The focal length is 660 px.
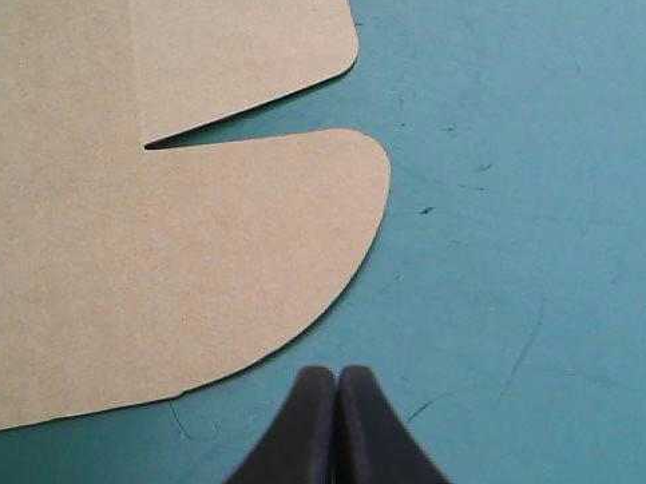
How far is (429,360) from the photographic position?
0.231 m

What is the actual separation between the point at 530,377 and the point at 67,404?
0.512 ft

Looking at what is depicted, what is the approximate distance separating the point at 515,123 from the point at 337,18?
9.3 cm

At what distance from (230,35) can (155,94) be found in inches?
1.75

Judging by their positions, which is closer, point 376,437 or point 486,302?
point 376,437

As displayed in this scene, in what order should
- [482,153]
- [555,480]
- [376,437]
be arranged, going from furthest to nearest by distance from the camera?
[482,153] → [555,480] → [376,437]

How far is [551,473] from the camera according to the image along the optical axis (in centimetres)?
21.6

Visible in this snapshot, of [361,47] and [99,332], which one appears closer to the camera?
[99,332]

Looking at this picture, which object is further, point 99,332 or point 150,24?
point 150,24

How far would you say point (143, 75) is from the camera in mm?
280

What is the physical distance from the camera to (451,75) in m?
0.290

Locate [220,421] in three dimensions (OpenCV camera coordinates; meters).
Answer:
(-0.034, 0.059, 0.218)

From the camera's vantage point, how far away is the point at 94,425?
215 millimetres

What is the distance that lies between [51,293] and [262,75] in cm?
12.4

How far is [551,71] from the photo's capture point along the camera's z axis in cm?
29.4

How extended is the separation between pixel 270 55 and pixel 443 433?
17.2 cm

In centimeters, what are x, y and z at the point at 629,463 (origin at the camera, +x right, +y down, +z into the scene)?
(10.1, 7.3, 21.9)

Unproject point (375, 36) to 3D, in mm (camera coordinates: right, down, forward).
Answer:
(23, -92, 298)

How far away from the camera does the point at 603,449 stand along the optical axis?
0.221 m

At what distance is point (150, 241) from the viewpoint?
0.246 meters

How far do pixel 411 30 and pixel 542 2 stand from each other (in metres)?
0.067

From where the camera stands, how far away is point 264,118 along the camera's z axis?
0.899 feet

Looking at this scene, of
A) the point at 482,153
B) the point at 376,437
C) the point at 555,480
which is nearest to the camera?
the point at 376,437
